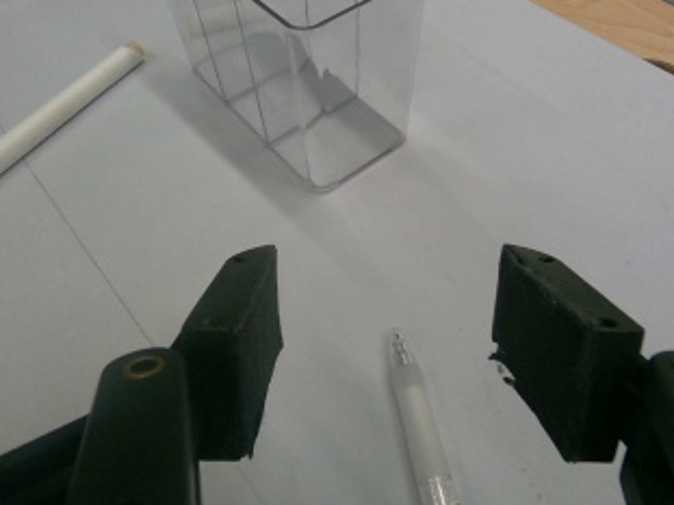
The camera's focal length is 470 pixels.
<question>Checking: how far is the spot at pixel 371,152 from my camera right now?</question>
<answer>22.4 cm</answer>
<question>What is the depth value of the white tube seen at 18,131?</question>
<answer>23.8 cm</answer>
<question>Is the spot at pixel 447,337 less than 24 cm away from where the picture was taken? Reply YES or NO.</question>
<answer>YES</answer>
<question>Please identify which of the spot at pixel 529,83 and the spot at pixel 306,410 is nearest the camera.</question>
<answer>the spot at pixel 306,410</answer>
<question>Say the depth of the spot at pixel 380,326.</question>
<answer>18.9 cm</answer>
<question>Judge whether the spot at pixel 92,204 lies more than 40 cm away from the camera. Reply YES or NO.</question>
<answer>NO</answer>
